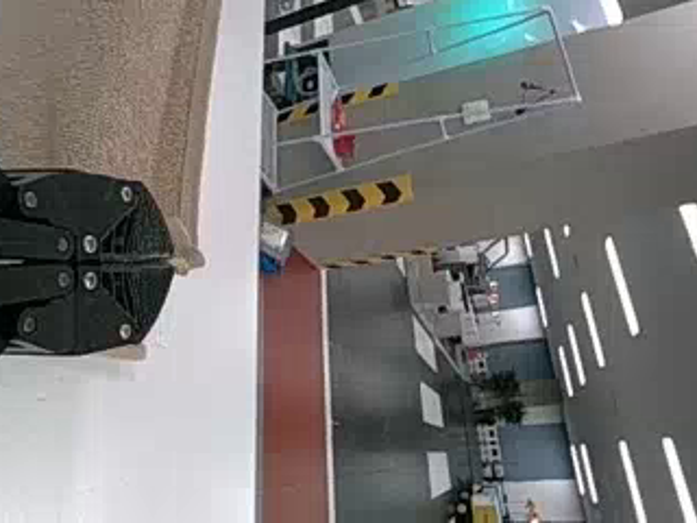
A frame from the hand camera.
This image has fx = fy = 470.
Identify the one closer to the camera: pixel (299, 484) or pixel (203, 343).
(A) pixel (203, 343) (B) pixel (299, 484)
A
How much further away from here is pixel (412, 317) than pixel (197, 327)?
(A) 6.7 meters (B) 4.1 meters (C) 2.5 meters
A
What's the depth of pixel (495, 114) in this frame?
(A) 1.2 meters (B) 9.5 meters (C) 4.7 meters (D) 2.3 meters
D
